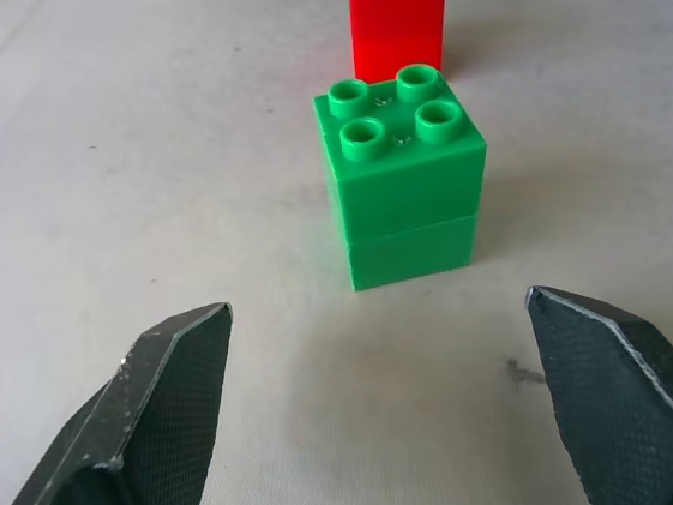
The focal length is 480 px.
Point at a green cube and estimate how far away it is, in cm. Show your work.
Pixel: (403, 193)
Endpoints: (327, 166), (478, 131)
Size in the image = sqrt((478 - 327)**2 + (166 - 131)**2) = 155 px
Real size ~ 3.4 cm
Depth = focal length * real size / size in the image = 480 * 3.4 / 155 = 10.5 cm
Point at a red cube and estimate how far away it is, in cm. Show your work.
Pixel: (396, 37)
Endpoints: (352, 41), (442, 41)
Size in the image = 442 - 352 = 90 px
Real size ~ 3.0 cm
Depth = focal length * real size / size in the image = 480 * 3.0 / 90 = 16.0 cm
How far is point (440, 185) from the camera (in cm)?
10.7
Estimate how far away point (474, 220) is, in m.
0.12
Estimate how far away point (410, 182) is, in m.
0.10
